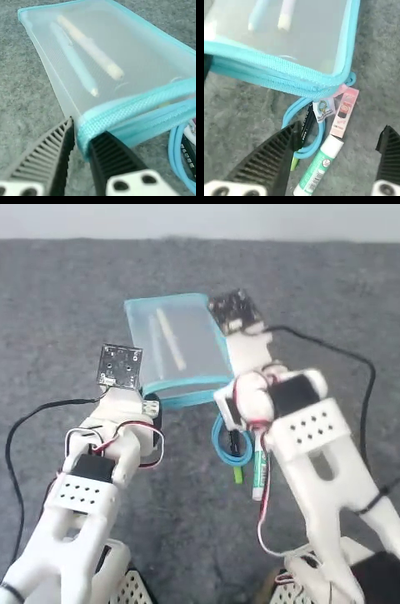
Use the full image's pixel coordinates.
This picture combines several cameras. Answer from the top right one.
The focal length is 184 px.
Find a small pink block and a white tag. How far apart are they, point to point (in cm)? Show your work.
Small pink block: pixel (343, 107), depth ≈ 21.9 cm
White tag: pixel (323, 109), depth ≈ 22.6 cm
Offset in the image plane ≈ 2.4 cm
Depth offset = 22.6 - 21.9 = 0.7 cm
Total distance = √(offset in the image plane² + depth offset²) = √(2.4² + 0.7²) = 2.5 cm
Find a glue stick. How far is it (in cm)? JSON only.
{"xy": [319, 165], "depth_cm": 20.7}
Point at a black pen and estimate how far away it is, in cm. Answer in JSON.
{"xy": [305, 124], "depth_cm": 22.4}
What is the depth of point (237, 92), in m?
0.227
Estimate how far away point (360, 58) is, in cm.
22.9
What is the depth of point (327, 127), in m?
0.226
